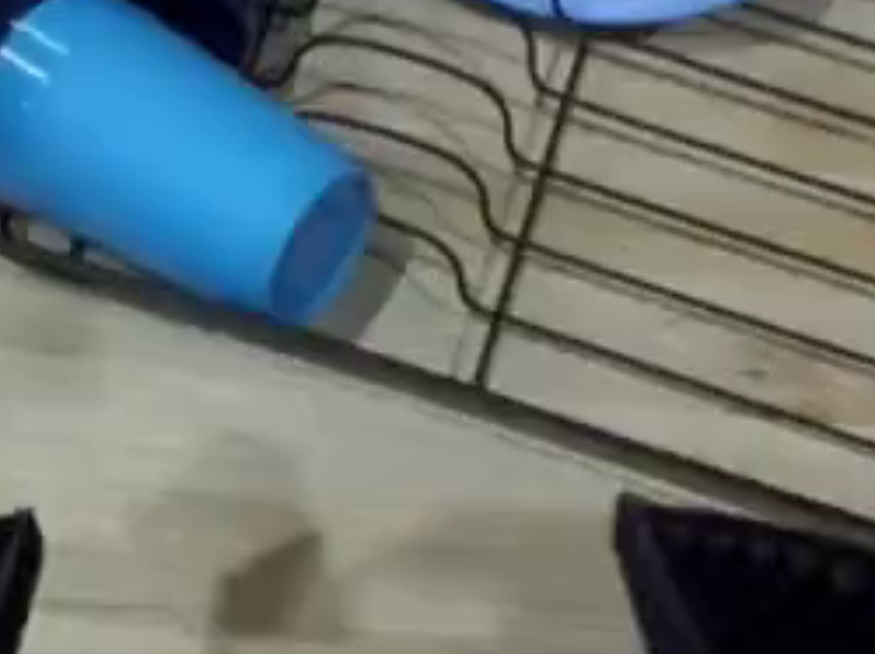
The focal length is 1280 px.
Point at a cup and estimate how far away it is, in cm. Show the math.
Location: (134, 145)
Opposite edges: (105, 245), (202, 51)
Span in pixels = sqrt((202 - 105)^2 + (245 - 51)^2) = 217 px
True span: about 6.3 cm
Distance from the camera = focal length * true span / span in pixels = 1280 * 6.3 / 217 = 37.2 cm
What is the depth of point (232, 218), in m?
0.350
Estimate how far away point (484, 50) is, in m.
0.466
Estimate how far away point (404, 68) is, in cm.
46.6
